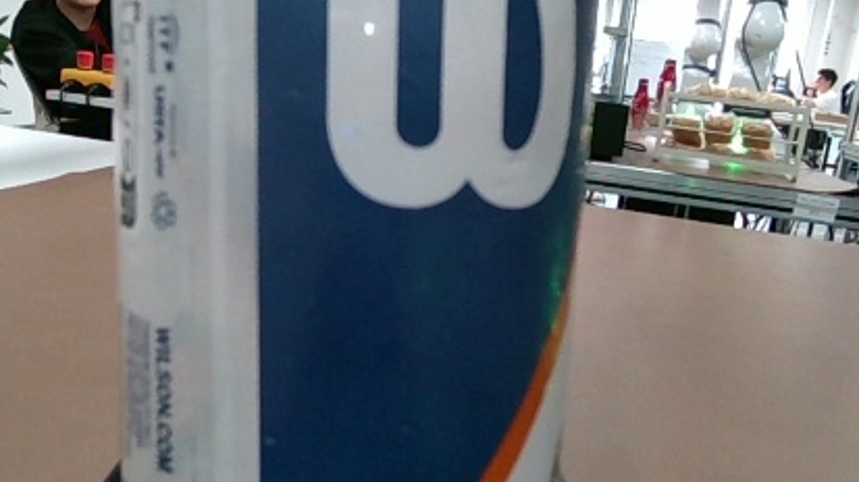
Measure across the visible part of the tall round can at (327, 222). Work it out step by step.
True span ≈ 5.0 cm
Endpoints: (121, 222), (575, 222)
Apparent span = 575 − 121 = 454 px
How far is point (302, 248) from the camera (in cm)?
7.9
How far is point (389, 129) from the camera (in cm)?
7.7
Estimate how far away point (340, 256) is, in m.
0.079
